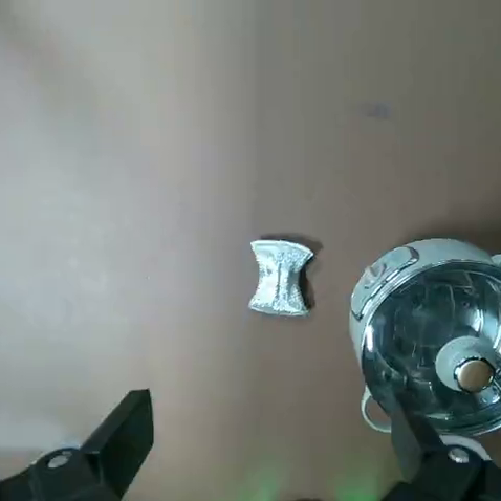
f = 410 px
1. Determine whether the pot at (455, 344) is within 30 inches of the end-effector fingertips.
yes
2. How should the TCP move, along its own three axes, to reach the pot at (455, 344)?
right: 7.4 inches, down: 3.5 inches, forward: 11.9 inches
